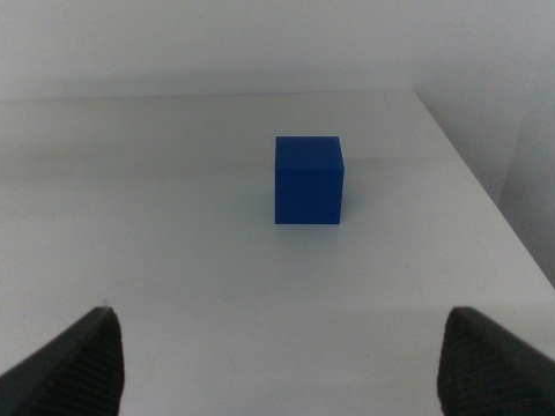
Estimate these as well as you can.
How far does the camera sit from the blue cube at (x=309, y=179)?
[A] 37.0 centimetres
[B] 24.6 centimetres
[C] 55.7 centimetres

[A]

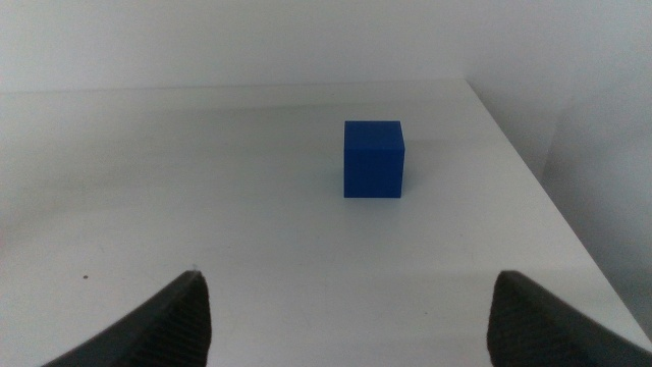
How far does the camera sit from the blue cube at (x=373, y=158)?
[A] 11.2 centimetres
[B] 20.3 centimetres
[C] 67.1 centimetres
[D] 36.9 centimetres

[D]

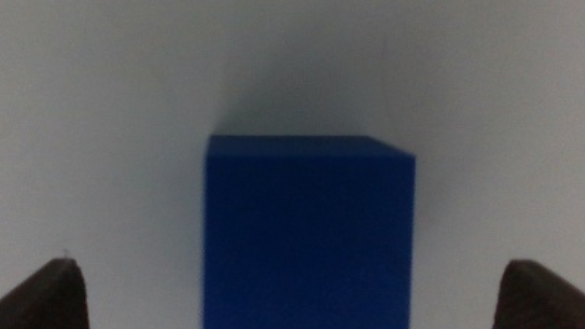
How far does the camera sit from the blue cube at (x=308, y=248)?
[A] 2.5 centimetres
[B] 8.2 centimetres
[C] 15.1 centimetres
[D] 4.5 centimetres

[C]

